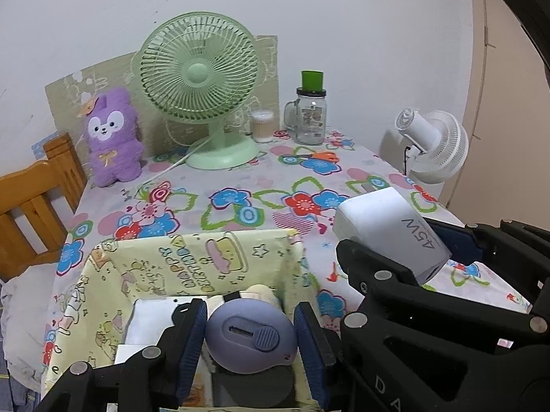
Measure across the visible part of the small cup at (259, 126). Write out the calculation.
True size ~ 6.3 cm
Edge pixels: (250, 127), (276, 125)
Size in the image = sqrt((276 - 250)**2 + (127 - 125)**2) = 26 px
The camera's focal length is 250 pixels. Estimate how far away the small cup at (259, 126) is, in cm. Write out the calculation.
Distance from the camera = focal length * true size / size in the image = 250 * 6.3 / 26 = 60.6 cm
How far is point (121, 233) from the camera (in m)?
0.38
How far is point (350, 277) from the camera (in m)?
0.11
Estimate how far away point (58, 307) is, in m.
0.27
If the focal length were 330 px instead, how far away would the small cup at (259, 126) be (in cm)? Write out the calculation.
Distance from the camera = focal length * true size / size in the image = 330 * 6.3 / 26 = 80.0 cm
